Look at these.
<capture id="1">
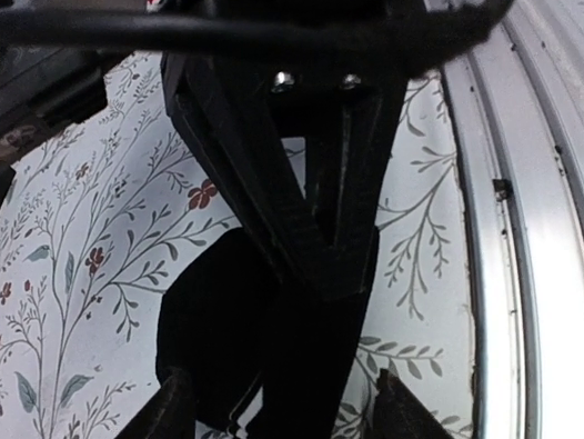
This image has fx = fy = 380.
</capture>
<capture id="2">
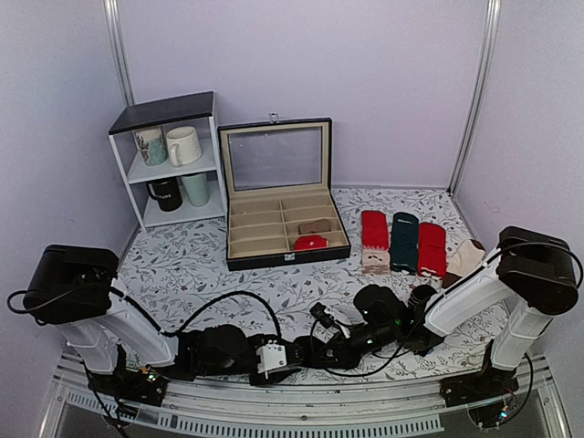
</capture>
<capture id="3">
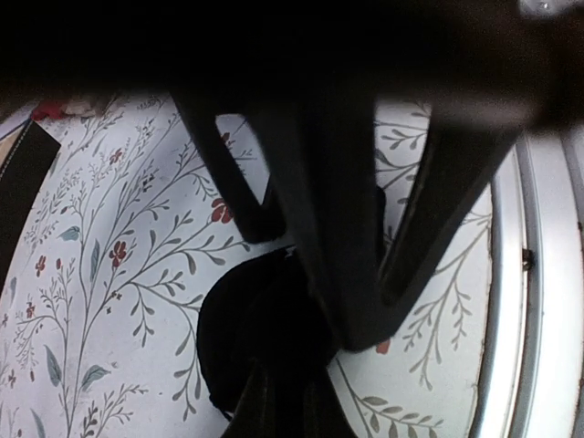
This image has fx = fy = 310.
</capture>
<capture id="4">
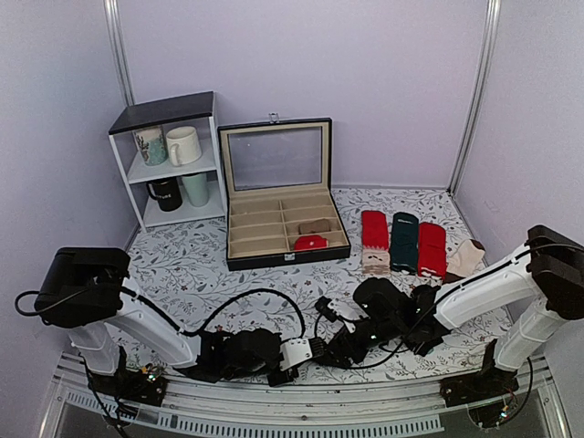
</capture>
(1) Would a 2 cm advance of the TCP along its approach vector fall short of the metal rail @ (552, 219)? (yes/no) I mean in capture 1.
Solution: yes
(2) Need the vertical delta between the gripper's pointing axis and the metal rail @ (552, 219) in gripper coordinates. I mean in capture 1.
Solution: 3.2 cm up
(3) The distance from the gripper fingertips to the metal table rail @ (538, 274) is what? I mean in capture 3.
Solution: roughly 10.0 cm
